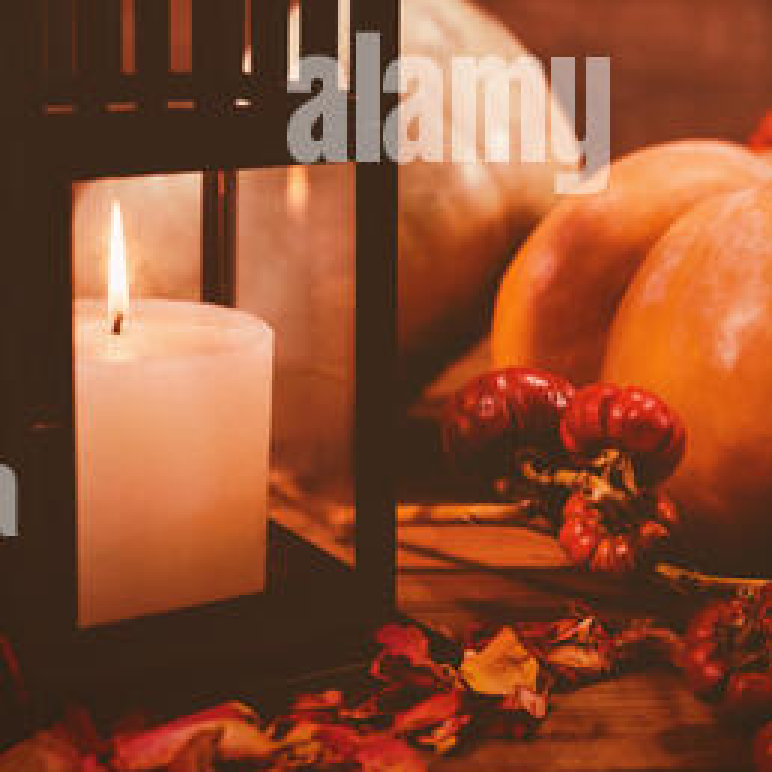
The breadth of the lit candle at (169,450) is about 0.060 metres.
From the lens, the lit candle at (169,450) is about 0.773 metres away.
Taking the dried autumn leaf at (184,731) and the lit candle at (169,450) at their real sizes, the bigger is the lit candle.
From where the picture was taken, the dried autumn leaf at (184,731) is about 0.725 metres away.
